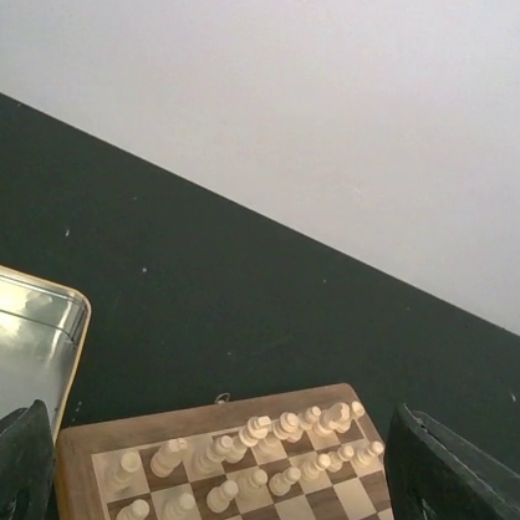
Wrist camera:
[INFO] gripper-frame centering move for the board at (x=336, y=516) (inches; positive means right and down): [3.5, 10.4]
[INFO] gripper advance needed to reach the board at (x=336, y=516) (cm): 18.4
